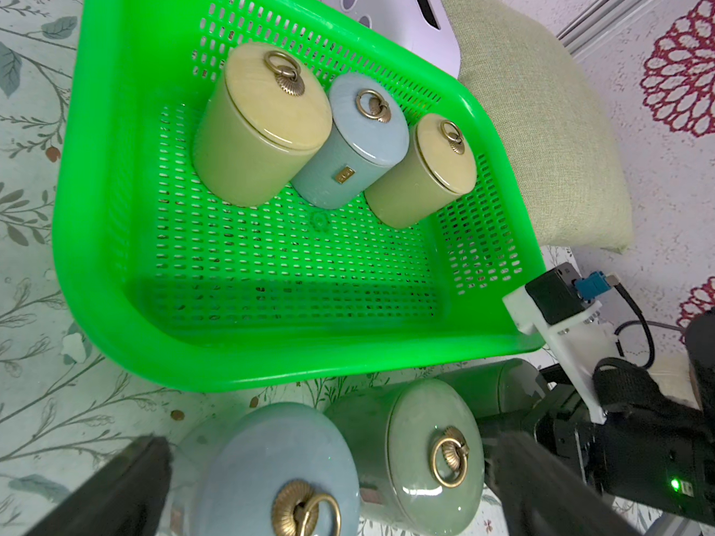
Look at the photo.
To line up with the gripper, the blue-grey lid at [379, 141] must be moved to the left in this image.
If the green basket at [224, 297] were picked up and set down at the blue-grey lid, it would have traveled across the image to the right.
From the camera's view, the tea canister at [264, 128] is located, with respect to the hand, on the left.
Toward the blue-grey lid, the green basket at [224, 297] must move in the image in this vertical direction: up.
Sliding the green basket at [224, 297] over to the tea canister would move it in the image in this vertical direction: up.
